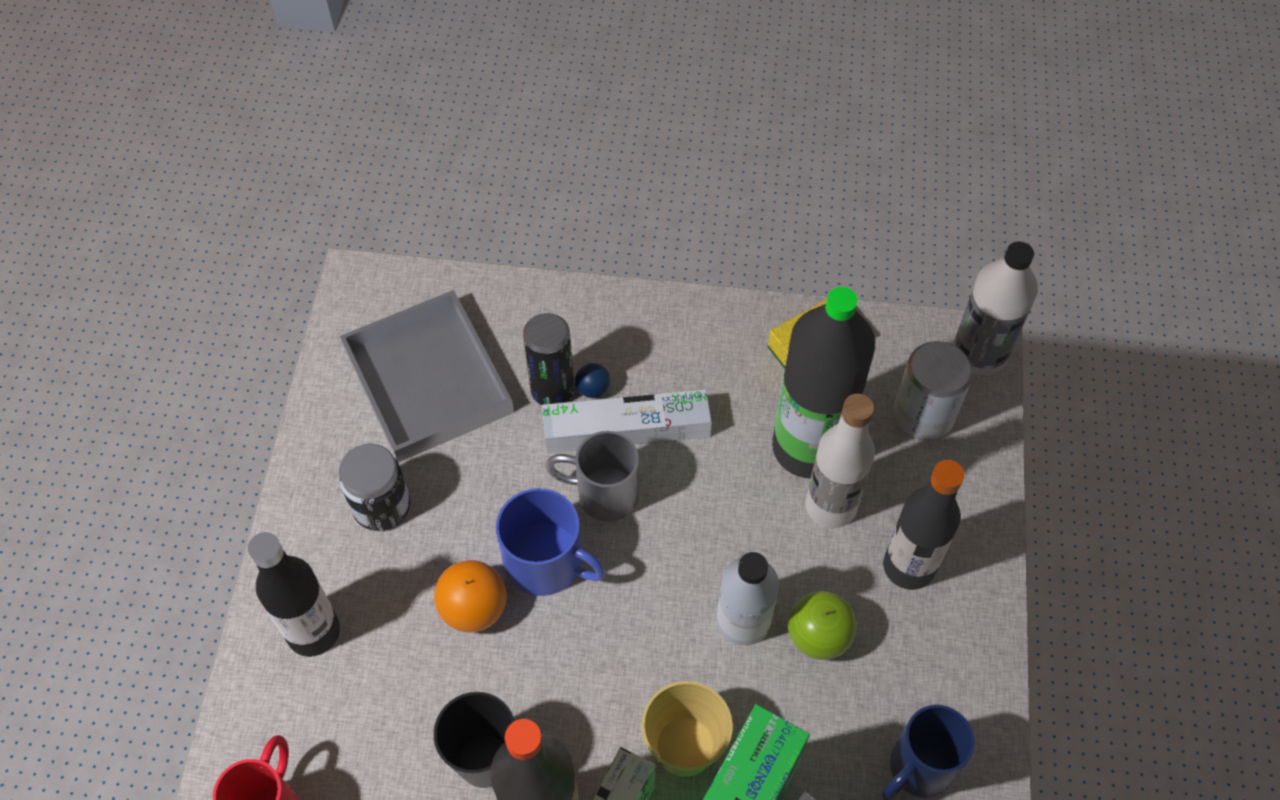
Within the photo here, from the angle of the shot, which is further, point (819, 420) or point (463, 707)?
point (819, 420)

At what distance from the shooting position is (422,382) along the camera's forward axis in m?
1.69

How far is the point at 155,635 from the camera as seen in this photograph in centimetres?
247.5

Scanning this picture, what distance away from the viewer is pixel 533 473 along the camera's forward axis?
64.29 inches

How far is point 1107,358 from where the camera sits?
2.76 metres

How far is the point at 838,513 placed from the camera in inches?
61.56

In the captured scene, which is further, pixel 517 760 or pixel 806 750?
pixel 806 750

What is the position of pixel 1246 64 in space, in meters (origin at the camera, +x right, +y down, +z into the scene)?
(1.358, -0.751, 3.135)

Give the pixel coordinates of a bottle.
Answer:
(842, 466)

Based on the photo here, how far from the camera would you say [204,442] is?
2665mm

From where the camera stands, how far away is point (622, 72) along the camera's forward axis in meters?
3.12

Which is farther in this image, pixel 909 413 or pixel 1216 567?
pixel 1216 567

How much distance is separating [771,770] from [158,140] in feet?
7.50

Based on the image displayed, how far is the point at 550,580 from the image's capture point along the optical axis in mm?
1523

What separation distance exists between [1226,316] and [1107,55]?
2.324ft

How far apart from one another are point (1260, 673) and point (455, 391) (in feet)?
5.20

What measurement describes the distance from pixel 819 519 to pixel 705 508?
0.13 metres

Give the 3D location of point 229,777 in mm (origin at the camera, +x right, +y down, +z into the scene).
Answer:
(-402, 369, 1370)
